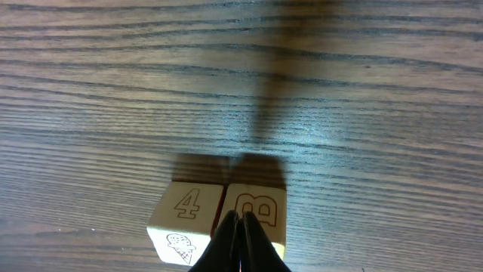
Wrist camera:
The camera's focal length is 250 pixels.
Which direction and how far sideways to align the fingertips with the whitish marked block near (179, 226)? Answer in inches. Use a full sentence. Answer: The lateral move that lines the hand up with the whitish marked block near (179, 226) is 1 inch to the left.
